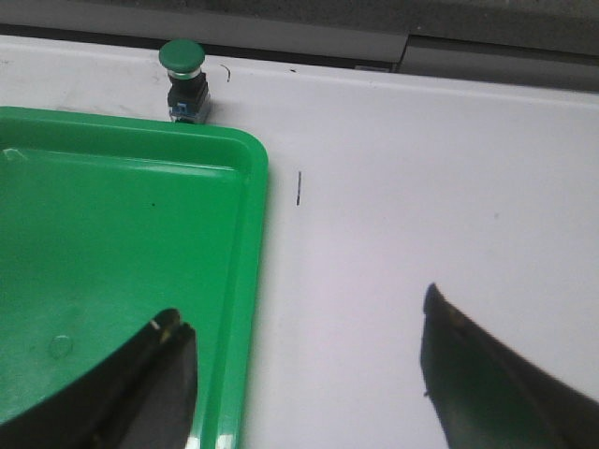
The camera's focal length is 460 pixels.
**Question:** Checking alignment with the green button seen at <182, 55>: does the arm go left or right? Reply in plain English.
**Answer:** To reach the green button seen at <182, 55>, the hand has to go left.

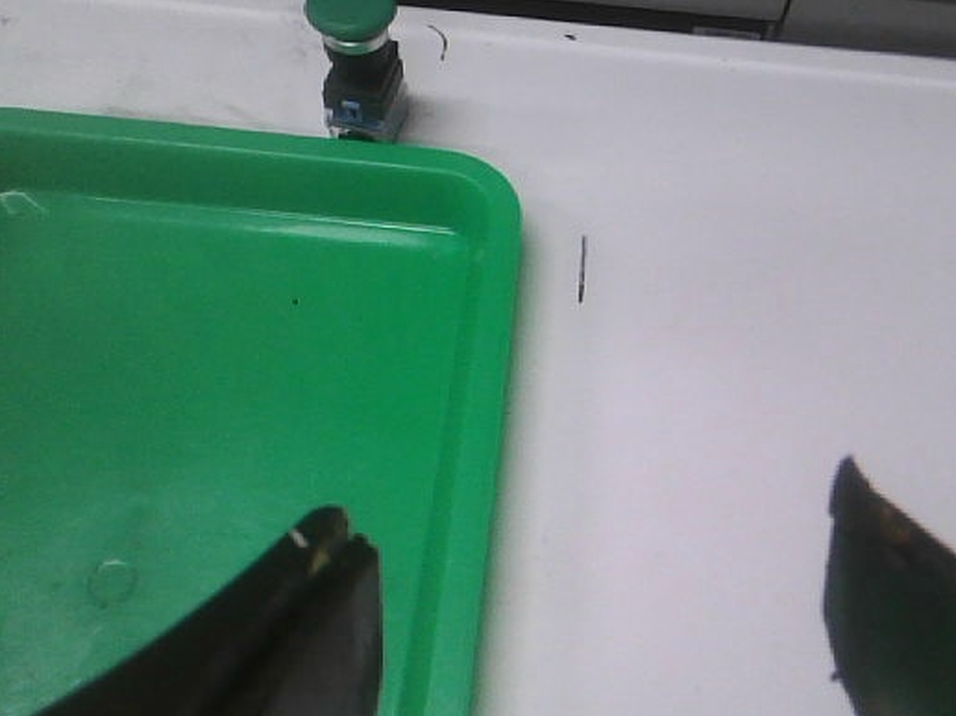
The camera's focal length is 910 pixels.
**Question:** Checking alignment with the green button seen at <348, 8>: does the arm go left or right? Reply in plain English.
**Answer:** To reach the green button seen at <348, 8>, the hand has to go left.

